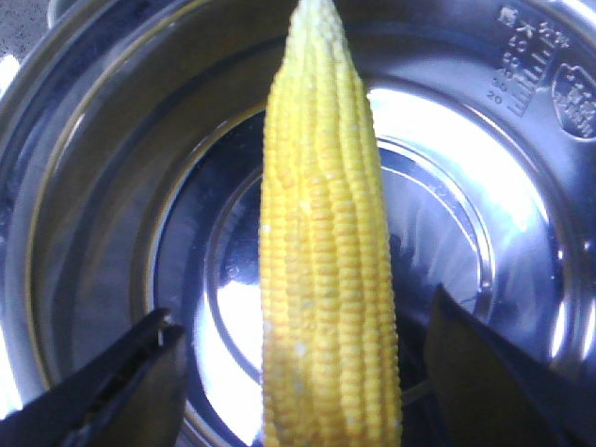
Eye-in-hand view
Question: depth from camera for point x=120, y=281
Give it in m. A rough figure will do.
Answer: 0.19 metres.

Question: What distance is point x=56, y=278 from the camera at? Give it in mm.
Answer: Somewhere near 167 millimetres.

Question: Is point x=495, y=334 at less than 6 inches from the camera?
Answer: Yes

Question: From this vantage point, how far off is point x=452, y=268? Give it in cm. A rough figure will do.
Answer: 20 centimetres or so.

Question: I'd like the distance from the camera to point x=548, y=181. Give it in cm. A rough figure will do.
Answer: Depth: 19 centimetres.

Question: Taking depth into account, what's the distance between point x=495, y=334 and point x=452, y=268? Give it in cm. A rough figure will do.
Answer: About 11 centimetres, straight-line.

